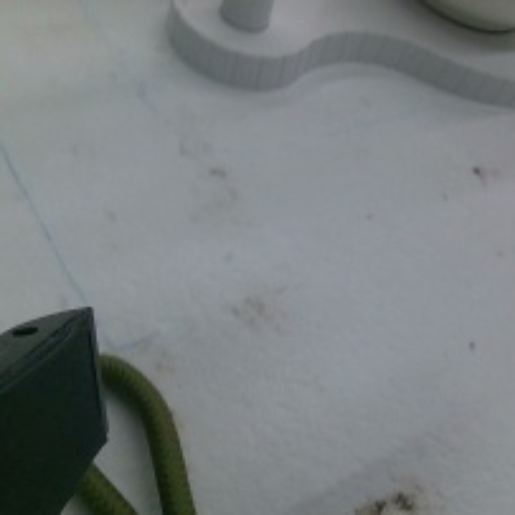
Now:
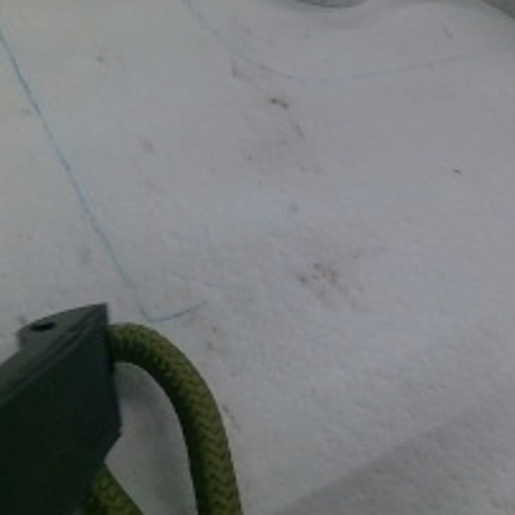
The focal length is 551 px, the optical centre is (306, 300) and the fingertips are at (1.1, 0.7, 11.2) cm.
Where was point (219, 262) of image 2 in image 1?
[168, 302]
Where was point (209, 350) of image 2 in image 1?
[159, 369]
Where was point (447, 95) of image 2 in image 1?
[364, 154]
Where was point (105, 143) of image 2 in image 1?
[78, 217]
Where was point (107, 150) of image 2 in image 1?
[80, 222]
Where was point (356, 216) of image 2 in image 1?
[281, 259]
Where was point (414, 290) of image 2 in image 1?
[329, 315]
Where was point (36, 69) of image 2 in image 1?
[25, 164]
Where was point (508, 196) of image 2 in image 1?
[415, 234]
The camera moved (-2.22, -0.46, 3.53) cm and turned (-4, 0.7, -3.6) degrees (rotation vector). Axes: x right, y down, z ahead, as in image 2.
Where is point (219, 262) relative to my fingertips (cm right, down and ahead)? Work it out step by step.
Match in image 1: (168, 302)
Lens distortion: small
Without the rotation = (168, 302) rotated by (4, -0.7, 3.6) degrees = (162, 255)
Parallax in x = 162 - 219 = -57 px
Pixels from centre = 162 - 306 = -144 px
Depth = (focal length · move right - pixels from centre · move ahead) / parallax = (551 · (-2.22) - (-144) · 3.53) / (-57) = (-1223.22 - (-508.32)) / (-57) = -714.9 / (-57) = 12.5 cm
Right of the camera = (x - centre x) · depth / focal length = (219 - 306) · 12.5 / 551 = -2.0 cm
Down from the camera = (y - centre y) · depth / focal length = (262 - 300) · 12.5 / 551 = -0.9 cm
Offset = (right, down, depth) - fingertips = (-2.0, -0.9, 12.5) - (1.1, 0.7, 11.2) = (-3.1, -1.6, 1.3) cm
Between the fingers? no
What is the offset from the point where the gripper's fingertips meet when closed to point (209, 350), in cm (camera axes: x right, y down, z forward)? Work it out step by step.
Match in image 1: (159, 369)
Lens distortion: small
Without the rotation = (159, 369) rotated by (4, -0.7, 3.6) degrees = (150, 321)
Parallax in x = 150 - 209 = -59 px
Pixels from centre = 150 - 306 = -156 px
Depth = (focal length · move right - pixels from centre · move ahead) / parallax = (551 · (-2.22) - (-156) · 3.53) / (-59) = (-1223.22 - (-550.68)) / (-59) = -672.54 / (-59) = 11.4 cm
Right of the camera = (x - centre x) · depth / focal length = (209 - 306) · 11.4 / 551 = -2.0 cm
Down from the camera = (y - centre y) · depth / focal length = (350 - 300) · 11.4 / 551 = 1.0 cm
Offset = (right, down, depth) - fingertips = (-2.0, 1.0, 11.4) - (1.1, 0.7, 11.2) = (-3.1, 0.3, 0.2) cm
Between the fingers? maybe
